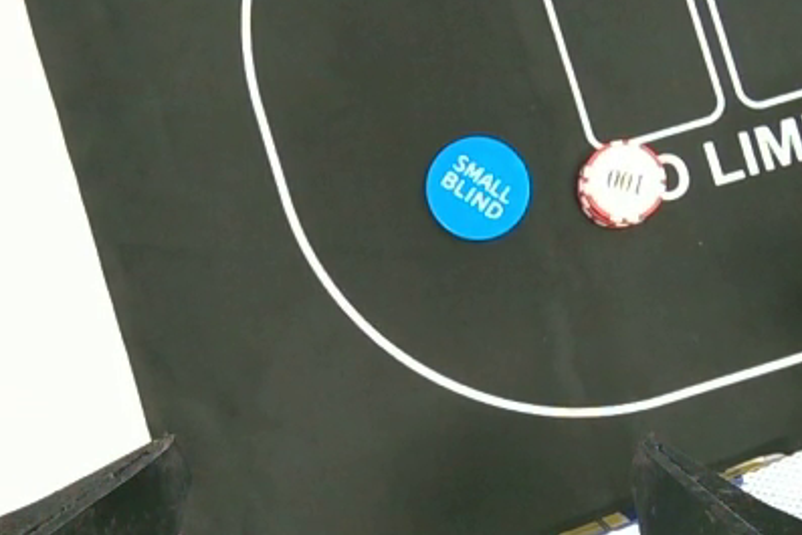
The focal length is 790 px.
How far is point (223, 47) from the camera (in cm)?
38.6
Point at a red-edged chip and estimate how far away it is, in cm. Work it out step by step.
Pixel: (621, 182)
Edges: (578, 182), (665, 182)
Size in the image = 665 - 578 = 87 px
Actual size ~ 4.2 cm
Depth = focal length * actual size / size in the image = 790 * 4.2 / 87 = 38.1 cm
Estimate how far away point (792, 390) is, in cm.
39.1
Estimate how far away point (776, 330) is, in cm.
39.1
